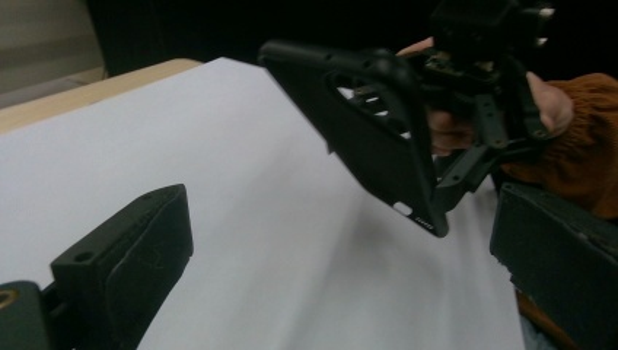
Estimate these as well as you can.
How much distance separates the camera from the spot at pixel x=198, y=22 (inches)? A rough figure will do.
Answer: Looks like 47 inches.
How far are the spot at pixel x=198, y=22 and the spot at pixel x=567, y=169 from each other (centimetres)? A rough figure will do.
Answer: Around 125 centimetres.
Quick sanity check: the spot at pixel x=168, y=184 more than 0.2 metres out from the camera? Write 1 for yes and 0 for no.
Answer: 1
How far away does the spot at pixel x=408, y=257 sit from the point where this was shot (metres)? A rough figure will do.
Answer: 0.26 metres, roughly.
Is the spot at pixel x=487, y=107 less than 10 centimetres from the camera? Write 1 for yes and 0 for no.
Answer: 0
